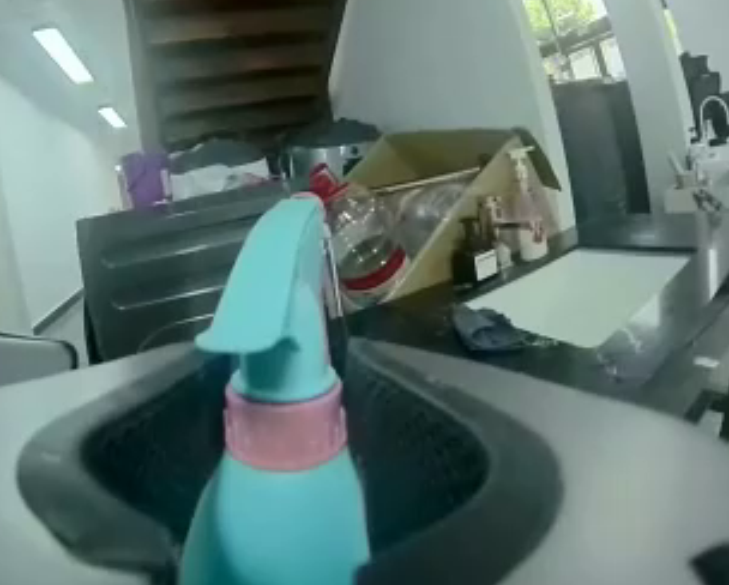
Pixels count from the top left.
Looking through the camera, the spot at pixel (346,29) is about 1.826 metres away.
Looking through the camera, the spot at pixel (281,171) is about 1.827 metres away.
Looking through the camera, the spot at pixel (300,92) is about 2.159 metres away.
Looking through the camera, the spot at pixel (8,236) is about 1.831 metres away.
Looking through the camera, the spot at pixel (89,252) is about 0.601 metres away.
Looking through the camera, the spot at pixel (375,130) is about 1.742 metres away.
